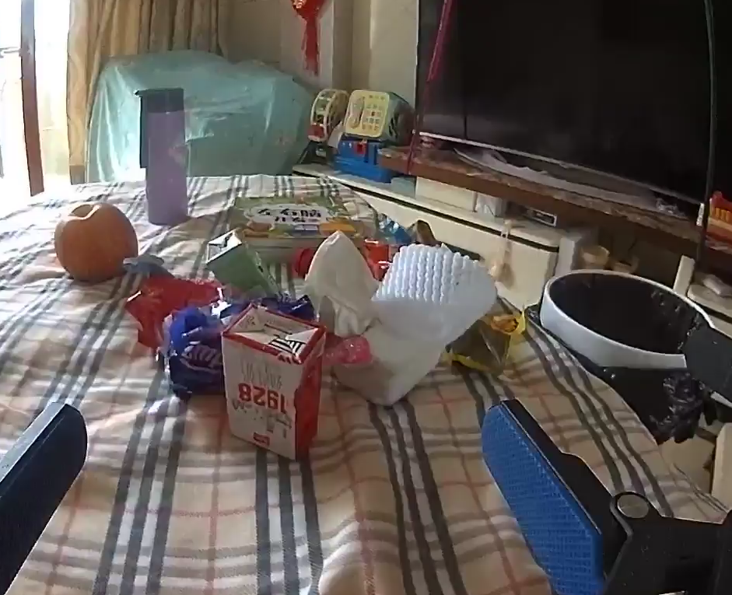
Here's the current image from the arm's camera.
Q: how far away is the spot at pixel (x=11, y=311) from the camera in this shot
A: 358 millimeters.
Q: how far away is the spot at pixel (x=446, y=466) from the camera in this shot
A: 279 millimeters.
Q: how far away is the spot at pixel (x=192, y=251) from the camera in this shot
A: 536 millimeters.
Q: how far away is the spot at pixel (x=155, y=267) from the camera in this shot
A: 352 millimeters.
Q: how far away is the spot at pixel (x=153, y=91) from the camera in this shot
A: 563 millimeters.
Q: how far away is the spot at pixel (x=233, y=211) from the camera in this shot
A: 615 millimeters.
